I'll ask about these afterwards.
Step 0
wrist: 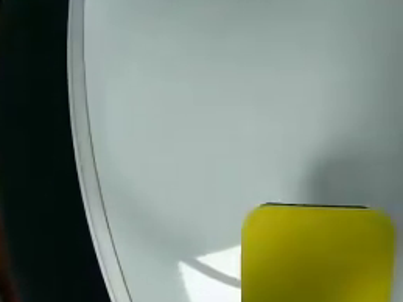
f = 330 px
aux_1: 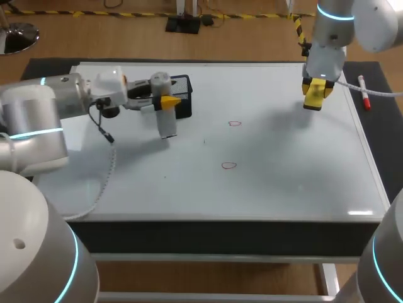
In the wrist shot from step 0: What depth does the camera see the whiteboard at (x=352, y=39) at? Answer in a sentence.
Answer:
That's 17.2 cm.
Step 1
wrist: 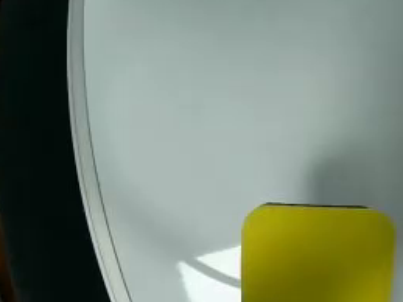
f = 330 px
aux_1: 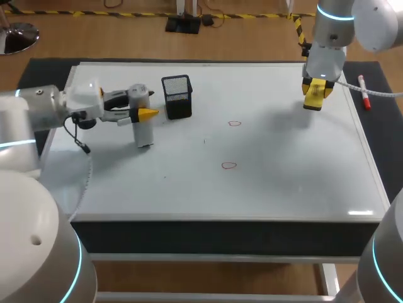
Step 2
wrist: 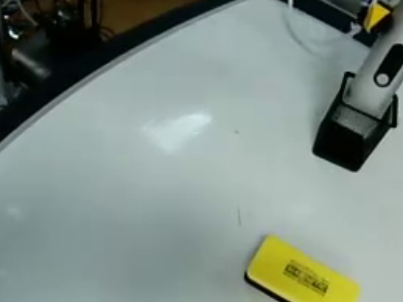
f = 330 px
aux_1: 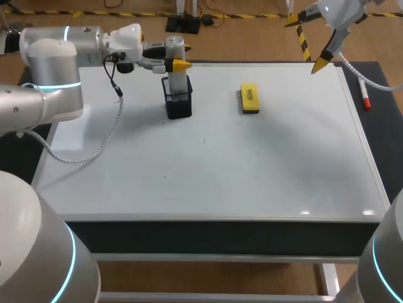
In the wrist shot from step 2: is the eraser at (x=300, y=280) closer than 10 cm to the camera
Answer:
No.
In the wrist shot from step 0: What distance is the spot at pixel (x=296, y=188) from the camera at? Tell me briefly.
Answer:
Roughly 17.3 cm.
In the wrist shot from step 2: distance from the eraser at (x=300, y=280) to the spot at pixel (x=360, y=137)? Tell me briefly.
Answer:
19.4 cm
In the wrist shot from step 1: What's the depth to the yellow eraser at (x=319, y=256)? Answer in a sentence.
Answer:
Its depth is about 8.6 cm.
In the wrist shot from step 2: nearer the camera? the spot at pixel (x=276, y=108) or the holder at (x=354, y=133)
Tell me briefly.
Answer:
The holder at (x=354, y=133).
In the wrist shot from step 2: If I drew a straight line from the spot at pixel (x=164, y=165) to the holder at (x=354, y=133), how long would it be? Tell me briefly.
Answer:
23.3 cm
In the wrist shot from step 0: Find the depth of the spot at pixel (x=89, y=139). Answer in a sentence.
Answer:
It's roughly 22.8 cm from the lens.
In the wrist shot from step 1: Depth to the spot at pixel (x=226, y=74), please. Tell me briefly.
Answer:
About 19.5 cm from the camera.
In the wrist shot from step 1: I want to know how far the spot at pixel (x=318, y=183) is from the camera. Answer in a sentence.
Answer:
It's about 16.9 cm away.
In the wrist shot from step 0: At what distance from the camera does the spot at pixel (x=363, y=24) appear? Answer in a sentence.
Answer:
It's about 17.0 cm away.
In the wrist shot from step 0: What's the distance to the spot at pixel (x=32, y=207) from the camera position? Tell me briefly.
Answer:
Roughly 24.9 cm.
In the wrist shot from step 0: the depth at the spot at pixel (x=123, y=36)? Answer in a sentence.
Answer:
It's about 22.9 cm away.
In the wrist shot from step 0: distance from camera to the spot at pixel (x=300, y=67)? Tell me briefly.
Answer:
Roughly 18.0 cm.
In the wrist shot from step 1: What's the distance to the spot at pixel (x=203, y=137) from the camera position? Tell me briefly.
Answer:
19.6 cm.
